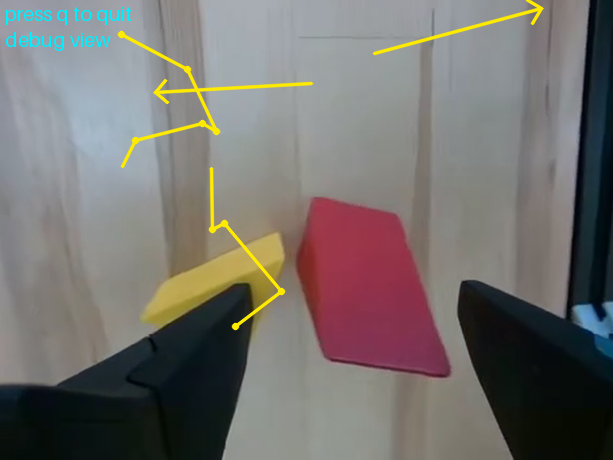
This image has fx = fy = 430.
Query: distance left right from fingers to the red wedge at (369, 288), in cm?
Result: right by 0.4
